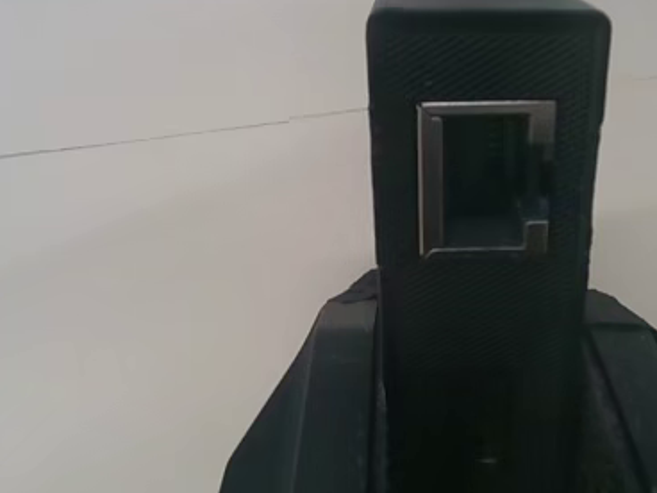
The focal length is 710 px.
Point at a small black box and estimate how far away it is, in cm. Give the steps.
Location: (488, 58)
Opposite edges: (377, 252), (588, 252)
Size in the image = 588 - 377 = 211 px
Physical size ≈ 2.1 cm
Depth = focal length * physical size / size in the image = 710 * 2.1 / 211 = 7.1 cm
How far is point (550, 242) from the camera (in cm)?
7.0
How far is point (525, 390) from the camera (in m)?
0.076
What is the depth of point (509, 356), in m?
0.075
